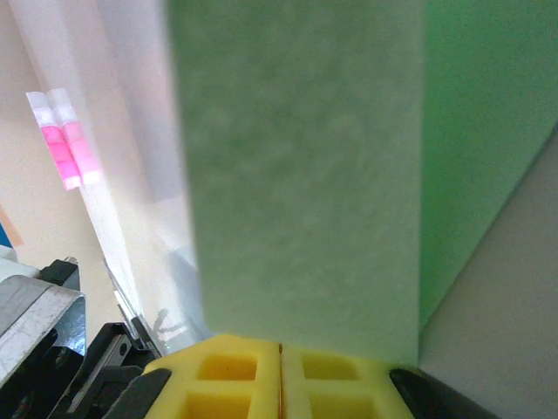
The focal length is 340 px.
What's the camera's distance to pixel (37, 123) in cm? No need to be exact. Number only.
56
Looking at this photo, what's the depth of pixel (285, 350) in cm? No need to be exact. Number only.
7
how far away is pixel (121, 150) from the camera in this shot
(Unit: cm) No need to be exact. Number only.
21
